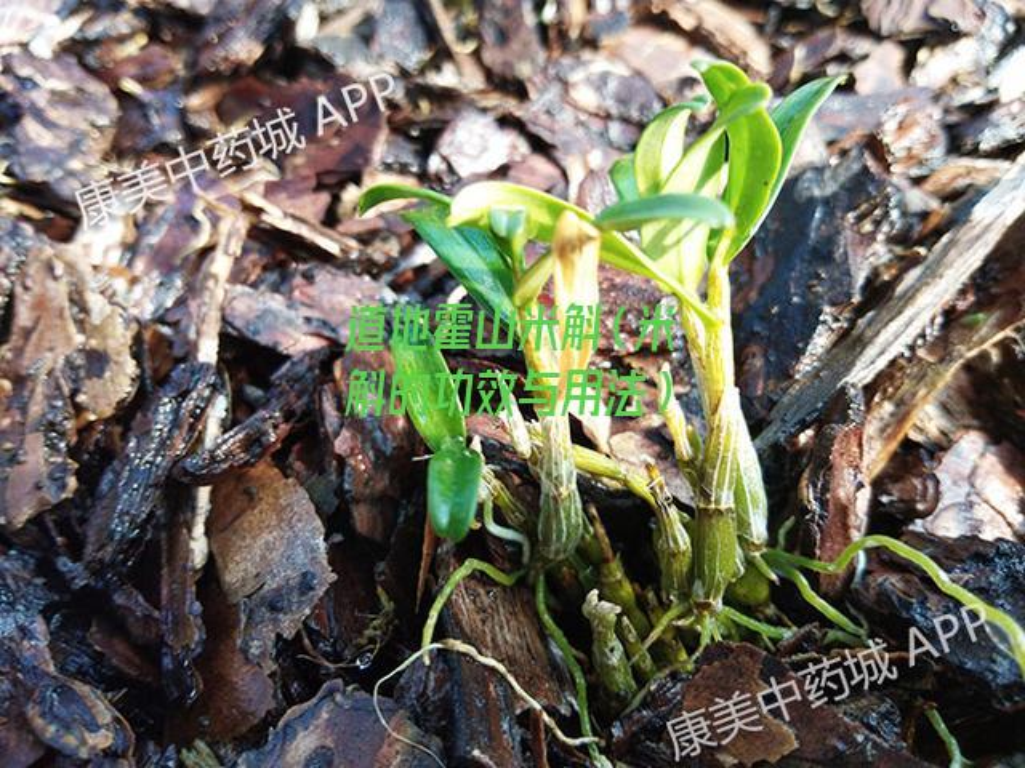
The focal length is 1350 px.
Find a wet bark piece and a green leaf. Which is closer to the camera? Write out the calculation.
Wet bark piece: at (809, 272), depth ≈ 17.0 cm
Green leaf: at (546, 220), depth ≈ 12.7 cm
Compare the depths: 12.7 < 17.0
Closer: green leaf
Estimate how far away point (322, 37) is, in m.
0.22
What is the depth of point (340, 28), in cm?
21.9
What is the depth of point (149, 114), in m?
0.21
